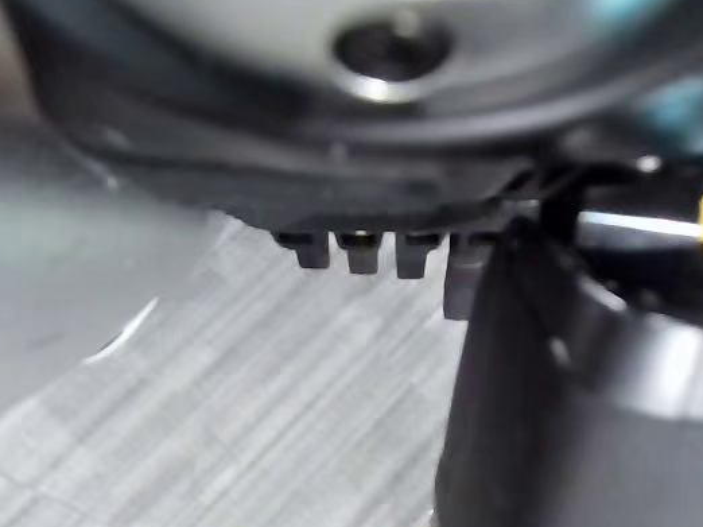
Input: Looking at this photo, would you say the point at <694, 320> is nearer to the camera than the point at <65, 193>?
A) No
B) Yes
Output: B)
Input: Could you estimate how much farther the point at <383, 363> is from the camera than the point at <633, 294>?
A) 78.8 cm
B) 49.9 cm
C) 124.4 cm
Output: A)
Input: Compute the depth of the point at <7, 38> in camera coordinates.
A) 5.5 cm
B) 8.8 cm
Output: A)
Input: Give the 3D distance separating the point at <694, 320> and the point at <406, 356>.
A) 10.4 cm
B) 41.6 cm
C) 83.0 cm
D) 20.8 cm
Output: C)
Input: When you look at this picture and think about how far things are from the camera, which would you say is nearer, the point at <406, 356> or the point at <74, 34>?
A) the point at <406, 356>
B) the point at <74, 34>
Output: B)
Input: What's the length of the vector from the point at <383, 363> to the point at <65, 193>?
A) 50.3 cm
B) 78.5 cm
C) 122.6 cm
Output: B)
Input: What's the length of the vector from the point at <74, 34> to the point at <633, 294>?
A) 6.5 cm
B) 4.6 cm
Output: A)
